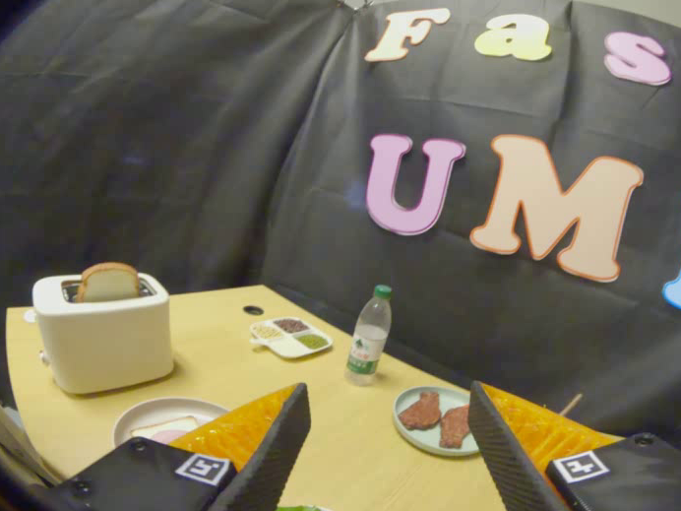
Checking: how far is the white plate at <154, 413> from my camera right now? I'd estimate 13.5 in.
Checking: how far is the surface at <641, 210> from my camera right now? I'd estimate 17.5 in.
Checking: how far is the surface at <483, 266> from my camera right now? I'd estimate 26.8 in.
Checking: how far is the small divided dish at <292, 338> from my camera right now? I'd estimate 27.5 in.
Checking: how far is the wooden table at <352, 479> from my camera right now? I'd estimate 13.2 in.
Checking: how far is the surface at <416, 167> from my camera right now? I'd estimate 31.1 in.
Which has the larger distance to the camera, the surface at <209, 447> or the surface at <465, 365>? The surface at <465, 365>, I'd say.
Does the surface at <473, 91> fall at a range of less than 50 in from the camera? Yes
